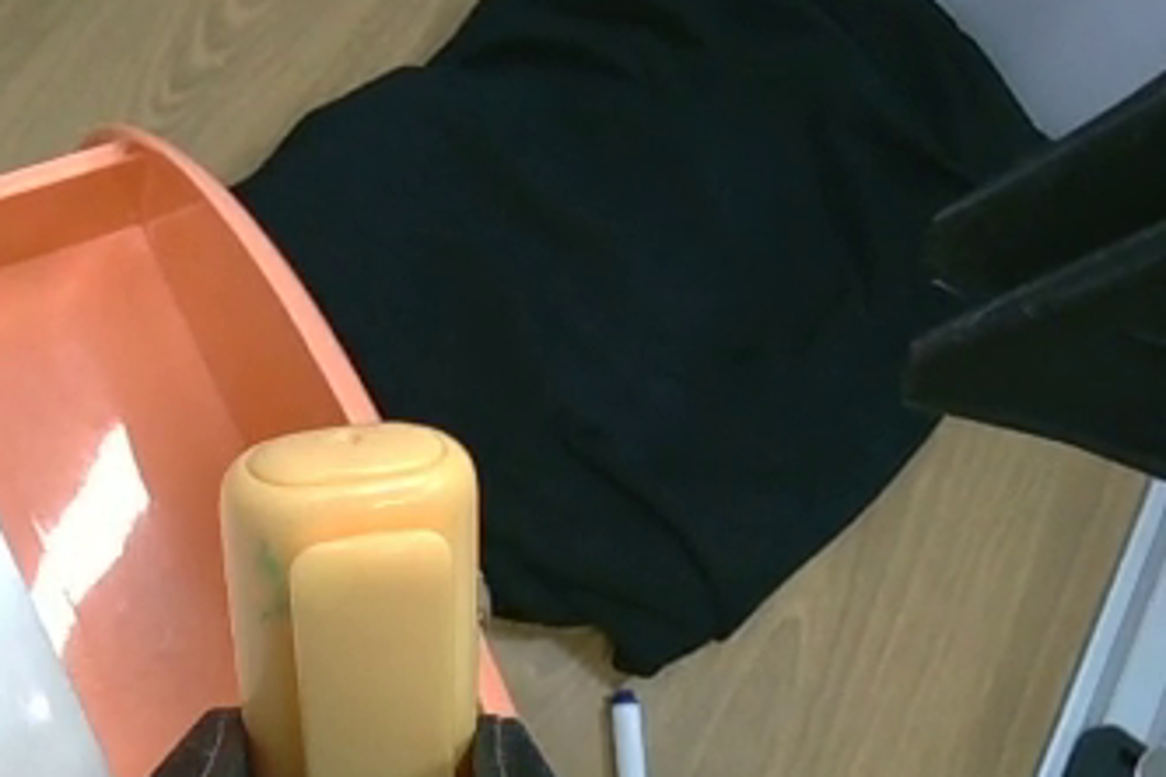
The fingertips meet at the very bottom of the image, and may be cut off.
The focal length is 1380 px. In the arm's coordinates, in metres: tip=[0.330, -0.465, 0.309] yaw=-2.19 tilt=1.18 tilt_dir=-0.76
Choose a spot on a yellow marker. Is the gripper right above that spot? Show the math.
Yellow marker: at (348, 593)
Spot straight below the gripper: (367, 745)
Error right in the image ≈ -0.011 m
Error up in the image ≈ 0.008 m
Image right, in the arm's axes = (cos(yaw), sin(yaw)) = (cos(-2.19), sin(-2.19)) = (-0.580, -0.814)
Image up, in the arm's axes = (-sin(yaw), cos(yaw)) = (0.814, -0.580)
Move = error right · image right + error up · image up = -0.011 · (-0.580, -0.814) + 0.008 · (0.814, -0.580) = (0.013, 0.004) m
Target = tip + move = (0.330, -0.465) + (0.013, 0.004) = (0.343, -0.461) m
Distance to move = √(0.013² + 0.004²) = 0.014 m
Lined up (within 0.02 m)? 0.014 < 0.02, so yes
